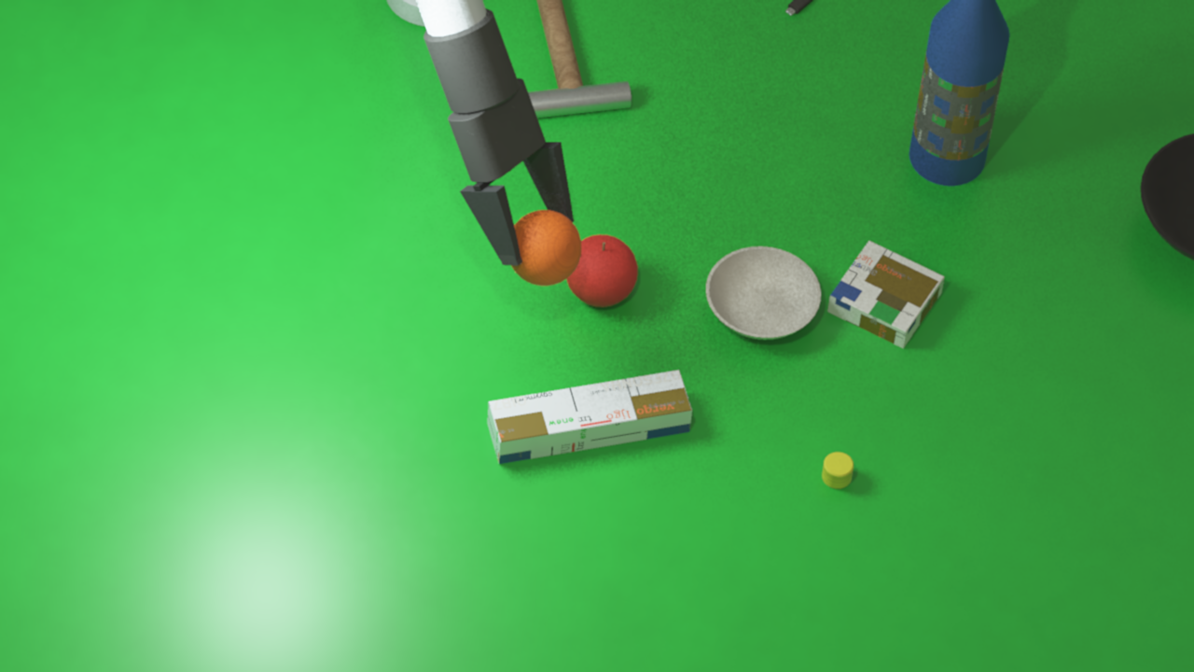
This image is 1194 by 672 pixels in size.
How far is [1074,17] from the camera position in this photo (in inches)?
175.86

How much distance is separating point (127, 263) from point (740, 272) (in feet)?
1.928

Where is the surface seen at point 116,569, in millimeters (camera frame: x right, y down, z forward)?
(-437, 212, 3996)

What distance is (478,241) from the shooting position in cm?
425.0

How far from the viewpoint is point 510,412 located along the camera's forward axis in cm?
408.3

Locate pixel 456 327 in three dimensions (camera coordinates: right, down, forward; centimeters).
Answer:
(-13.4, -0.8, 418.5)

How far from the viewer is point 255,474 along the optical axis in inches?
160.18

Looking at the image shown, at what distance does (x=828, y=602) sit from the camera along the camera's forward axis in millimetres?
4016

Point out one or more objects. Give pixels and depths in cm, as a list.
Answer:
- box [885,294]: 420.2 cm
- hammer [569,74]: 435.1 cm

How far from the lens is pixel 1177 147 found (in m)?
4.318

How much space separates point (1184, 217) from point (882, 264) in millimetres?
316

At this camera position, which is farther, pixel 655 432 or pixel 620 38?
pixel 620 38

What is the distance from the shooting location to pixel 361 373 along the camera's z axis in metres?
4.145

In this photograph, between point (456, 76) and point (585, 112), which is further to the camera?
point (585, 112)

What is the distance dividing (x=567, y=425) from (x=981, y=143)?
20.79 inches

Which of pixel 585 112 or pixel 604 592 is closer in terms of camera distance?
pixel 604 592

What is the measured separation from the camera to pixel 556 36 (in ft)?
14.372

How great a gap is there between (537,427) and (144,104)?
563 mm
